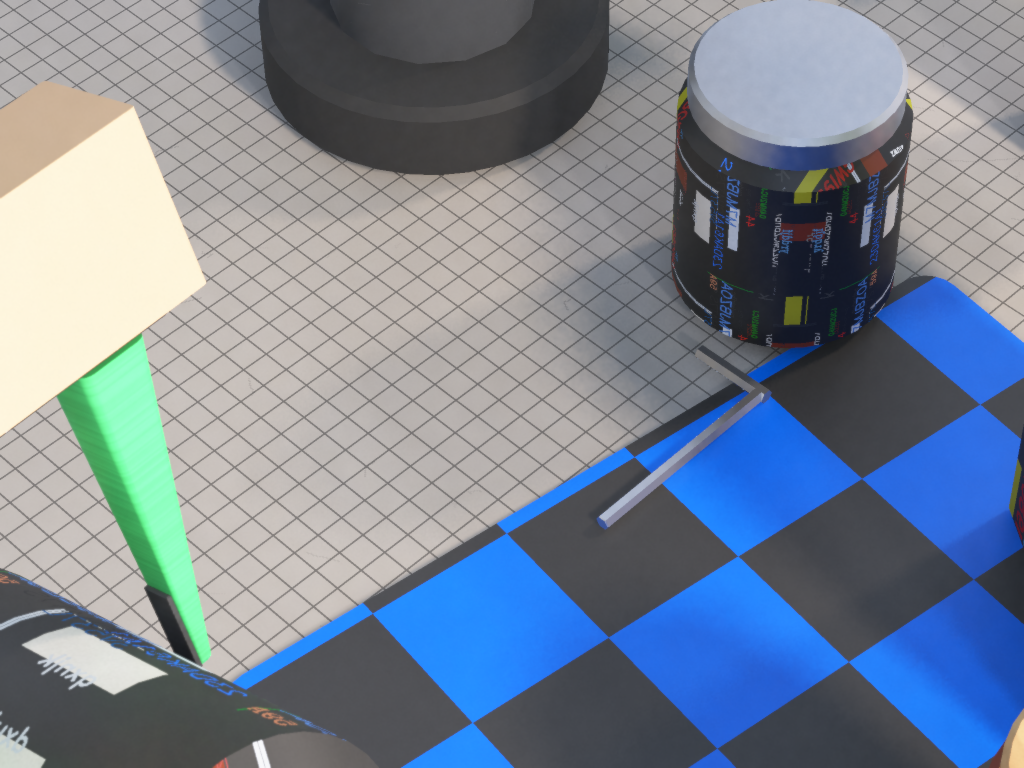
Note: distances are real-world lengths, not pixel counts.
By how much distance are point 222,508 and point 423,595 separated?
81 millimetres

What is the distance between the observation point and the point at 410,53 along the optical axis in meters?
1.076

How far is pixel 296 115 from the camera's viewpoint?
3.589 ft

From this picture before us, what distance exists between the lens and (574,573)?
95.5cm

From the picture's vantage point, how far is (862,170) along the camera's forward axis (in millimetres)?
961

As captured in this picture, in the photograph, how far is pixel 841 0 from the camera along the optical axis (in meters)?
1.154

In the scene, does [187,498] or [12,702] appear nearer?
[12,702]

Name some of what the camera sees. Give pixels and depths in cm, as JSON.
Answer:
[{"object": "hex key", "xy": [699, 441], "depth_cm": 98.7}]

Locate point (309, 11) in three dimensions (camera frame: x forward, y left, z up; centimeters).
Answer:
(110.0, 7.9, 14.5)

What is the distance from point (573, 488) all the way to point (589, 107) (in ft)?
0.626

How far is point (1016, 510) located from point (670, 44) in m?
0.273

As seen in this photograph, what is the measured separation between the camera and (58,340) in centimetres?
59.7

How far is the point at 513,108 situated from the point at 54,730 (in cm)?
50.1

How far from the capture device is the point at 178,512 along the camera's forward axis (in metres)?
0.644

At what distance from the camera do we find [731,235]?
3.222ft

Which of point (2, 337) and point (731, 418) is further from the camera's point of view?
point (731, 418)

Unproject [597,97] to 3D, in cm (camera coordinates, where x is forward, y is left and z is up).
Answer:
(111.7, -3.4, 11.3)
